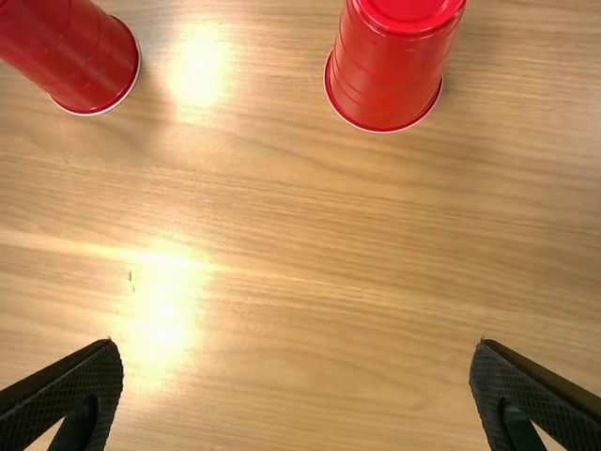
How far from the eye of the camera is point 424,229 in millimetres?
296

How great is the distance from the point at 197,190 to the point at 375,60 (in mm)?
178

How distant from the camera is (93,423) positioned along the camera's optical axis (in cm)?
8.3

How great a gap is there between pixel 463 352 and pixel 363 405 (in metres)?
0.090

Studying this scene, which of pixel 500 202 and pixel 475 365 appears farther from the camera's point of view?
pixel 500 202

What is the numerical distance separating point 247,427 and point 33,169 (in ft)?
0.985

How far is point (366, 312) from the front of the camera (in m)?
0.297

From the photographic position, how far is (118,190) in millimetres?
324

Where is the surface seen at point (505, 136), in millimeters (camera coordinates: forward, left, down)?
(294, -172, -74)

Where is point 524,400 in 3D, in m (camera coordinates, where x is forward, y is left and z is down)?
(0.073, -0.046, 0.035)

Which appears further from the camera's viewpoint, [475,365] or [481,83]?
[481,83]

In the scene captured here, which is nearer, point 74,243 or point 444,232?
point 444,232

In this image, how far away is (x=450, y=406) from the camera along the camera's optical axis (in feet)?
0.938

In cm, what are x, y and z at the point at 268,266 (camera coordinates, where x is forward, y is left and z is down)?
(30.7, 2.2, 3.3)

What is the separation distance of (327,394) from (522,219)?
0.692 feet

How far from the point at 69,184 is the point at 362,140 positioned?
26.6 centimetres

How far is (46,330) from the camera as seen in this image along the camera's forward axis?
0.323 m

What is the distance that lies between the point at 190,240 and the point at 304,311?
115mm

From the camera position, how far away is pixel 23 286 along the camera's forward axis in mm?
328

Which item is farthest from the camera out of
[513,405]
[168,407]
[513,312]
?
[168,407]

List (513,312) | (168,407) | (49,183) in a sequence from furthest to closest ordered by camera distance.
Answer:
(49,183) > (168,407) > (513,312)

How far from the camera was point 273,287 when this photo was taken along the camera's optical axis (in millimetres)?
305

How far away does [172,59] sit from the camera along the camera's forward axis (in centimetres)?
32.6
